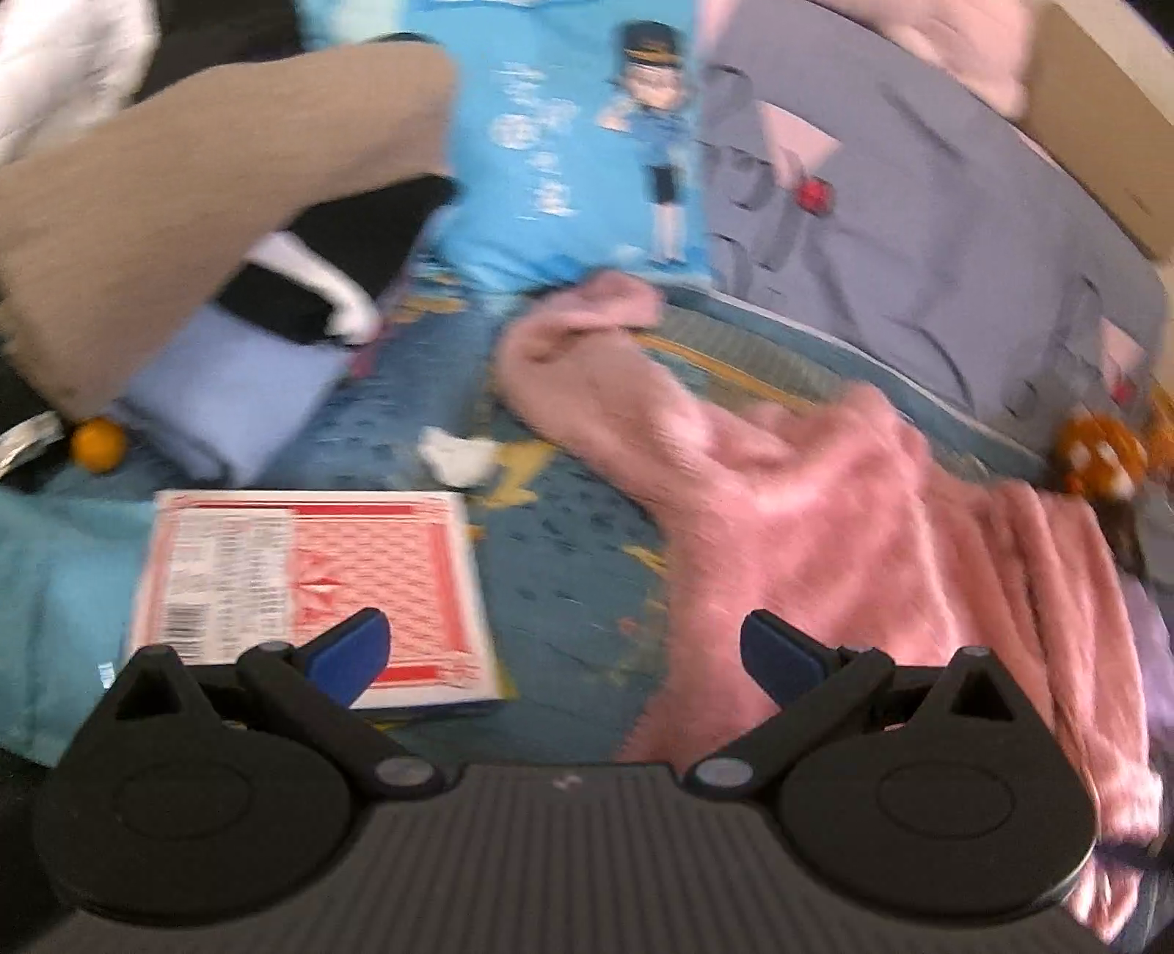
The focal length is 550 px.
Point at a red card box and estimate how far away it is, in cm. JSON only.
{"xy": [309, 580], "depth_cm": 23.4}
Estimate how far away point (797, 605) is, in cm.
28.1
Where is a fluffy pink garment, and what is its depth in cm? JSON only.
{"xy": [866, 529], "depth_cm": 33.8}
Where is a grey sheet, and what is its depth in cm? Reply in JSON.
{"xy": [918, 243], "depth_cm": 53.6}
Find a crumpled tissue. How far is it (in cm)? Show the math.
Location: (459, 456)
Opposite edges: (419, 453), (496, 469)
Apparent size = √((496 - 419)² + (469 - 453)²) = 79 px
Physical size ≈ 5.7 cm
Distance = focal length · physical size / apparent size = 550 · 5.7 / 79 = 39.7 cm
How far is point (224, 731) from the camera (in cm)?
6.0
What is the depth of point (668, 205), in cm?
50.5
